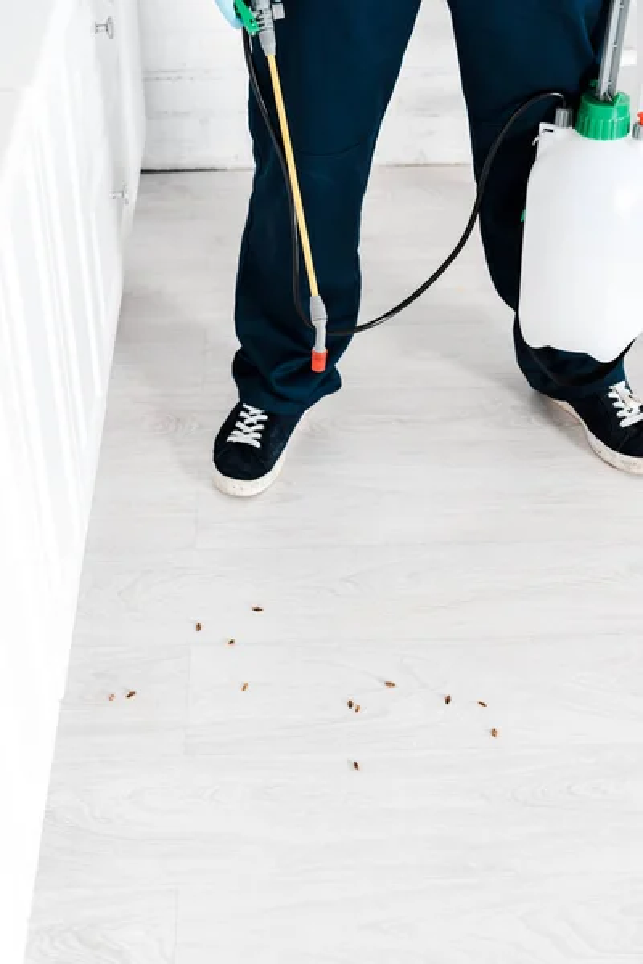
How far is it from the sneaker rubber sole at pixel [248, 484] over to the surface at [122, 477] in cm? Just the number. 22
Do you think the surface at [266, 593] or the surface at [0, 211] is closer to the camera? surface at [0, 211]
I want the one farther from the camera, the surface at [122, 477] or the surface at [441, 828]. surface at [122, 477]
